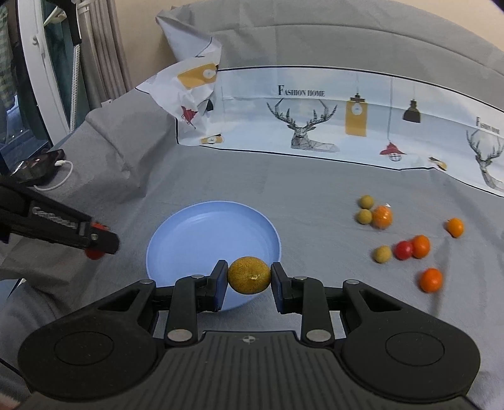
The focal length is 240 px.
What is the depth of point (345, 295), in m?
0.09
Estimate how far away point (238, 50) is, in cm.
53.7
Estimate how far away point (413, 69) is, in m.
0.42
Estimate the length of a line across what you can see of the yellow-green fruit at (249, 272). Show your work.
Real size ~ 2.2 cm
Edges: (249, 256), (249, 294)
Size in the image = 294 - 256 = 38 px
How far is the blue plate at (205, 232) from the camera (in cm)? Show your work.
Real size ~ 19.5 cm
Edges: (146, 252), (273, 226)
Size in the image = sqrt((273 - 146)**2 + (252 - 226)**2) = 130 px
Depth = focal length * real size / size in the image = 240 * 19.5 / 130 = 36.0 cm
